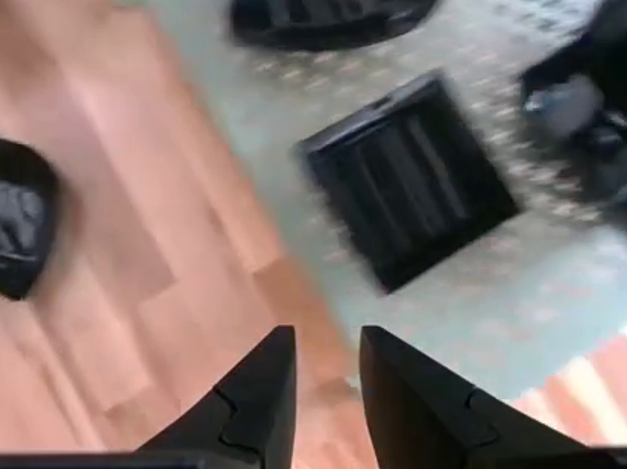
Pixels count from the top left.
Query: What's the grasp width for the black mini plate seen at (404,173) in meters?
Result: Approximately 0.064 m
